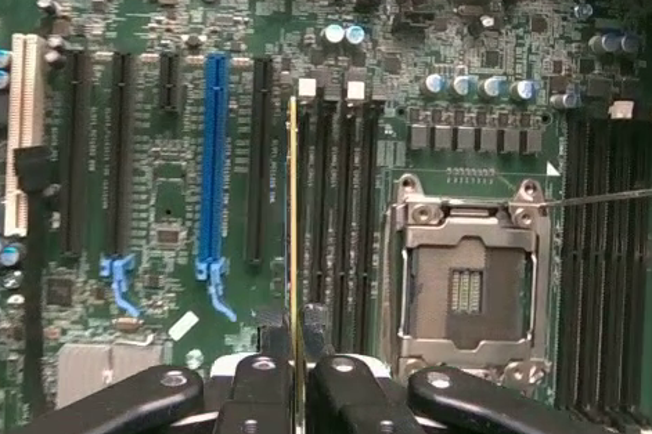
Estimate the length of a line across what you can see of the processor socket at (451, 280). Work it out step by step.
Physical span ~ 7.5 cm
Endpoints: (386, 278), (548, 285)
Span in pixels = sqrt((548 - 386)**2 + (285 - 278)**2) = 162 px
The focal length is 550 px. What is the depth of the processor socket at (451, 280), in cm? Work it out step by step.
Distance from the camera = focal length * physical span / span in pixels = 550 * 7.5 / 162 = 25.5 cm
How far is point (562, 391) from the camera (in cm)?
24.4
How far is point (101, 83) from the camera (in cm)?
24.4
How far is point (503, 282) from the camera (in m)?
0.244
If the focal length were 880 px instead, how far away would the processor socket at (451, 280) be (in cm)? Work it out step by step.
Distance from the camera = focal length * physical span / span in pixels = 880 * 7.5 / 162 = 40.7 cm
